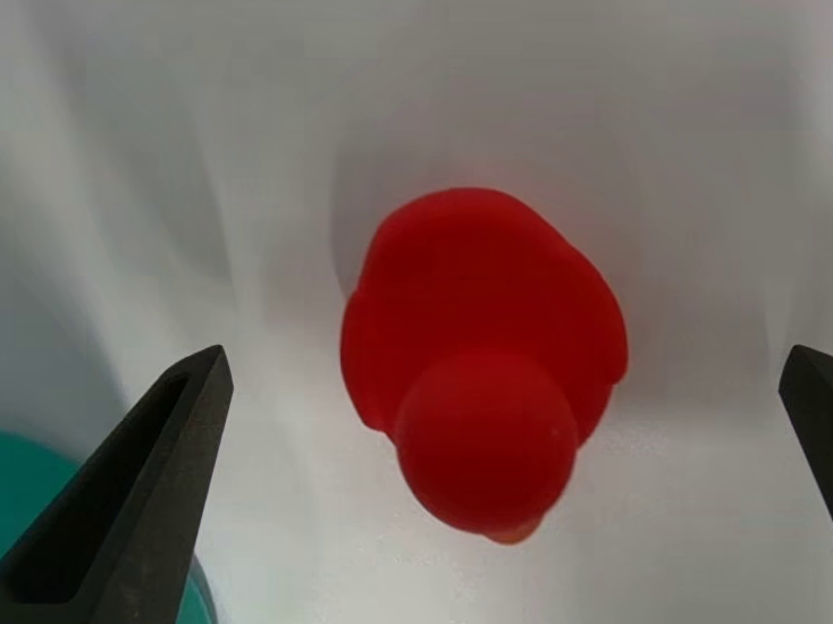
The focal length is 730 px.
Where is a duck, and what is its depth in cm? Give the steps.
Location: (485, 360)
Opposite edges: (406, 483), (544, 217)
Size in the image = √((544 - 406)² + (483 - 217)²) = 300 px
Physical size ≈ 4.5 cm
Distance from the camera = focal length · physical size / size in the image = 730 · 4.5 / 300 = 10.9 cm
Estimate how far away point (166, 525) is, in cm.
9.1
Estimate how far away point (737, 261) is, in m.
0.128
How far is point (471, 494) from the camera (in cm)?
10.4
